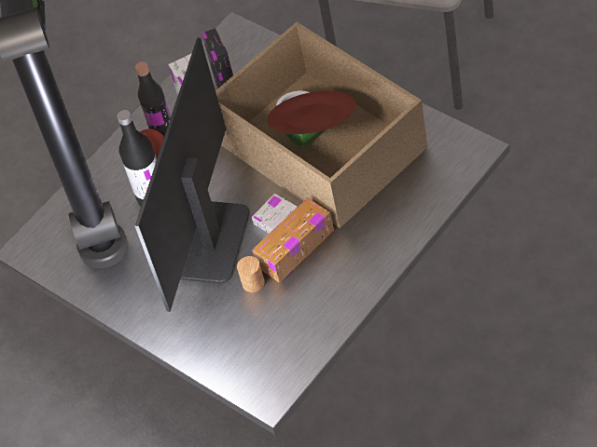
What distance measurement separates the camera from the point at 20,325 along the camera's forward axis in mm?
4950

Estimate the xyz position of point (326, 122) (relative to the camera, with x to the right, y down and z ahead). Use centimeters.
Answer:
(6.3, -23.0, 388.8)

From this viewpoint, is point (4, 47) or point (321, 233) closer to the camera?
point (4, 47)

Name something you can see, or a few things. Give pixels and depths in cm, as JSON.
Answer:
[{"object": "bottle", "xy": [135, 155], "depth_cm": 385.2}]

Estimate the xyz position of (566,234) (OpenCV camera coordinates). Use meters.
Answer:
(0.762, 0.030, 4.864)

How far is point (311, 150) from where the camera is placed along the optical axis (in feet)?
13.251

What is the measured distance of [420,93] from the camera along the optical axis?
17.231ft

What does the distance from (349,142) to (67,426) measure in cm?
126.9

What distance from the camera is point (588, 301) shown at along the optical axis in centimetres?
472.1

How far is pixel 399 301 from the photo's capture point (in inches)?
189.39

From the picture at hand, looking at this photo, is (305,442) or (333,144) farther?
(305,442)

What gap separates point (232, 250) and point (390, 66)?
5.271ft

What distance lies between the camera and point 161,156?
11.671ft

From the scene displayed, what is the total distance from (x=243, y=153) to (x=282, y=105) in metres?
0.146

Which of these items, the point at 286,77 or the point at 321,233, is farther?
the point at 286,77

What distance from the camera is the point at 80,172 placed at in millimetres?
3714

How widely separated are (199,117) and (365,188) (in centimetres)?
41.5

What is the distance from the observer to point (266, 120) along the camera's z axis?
4.114m
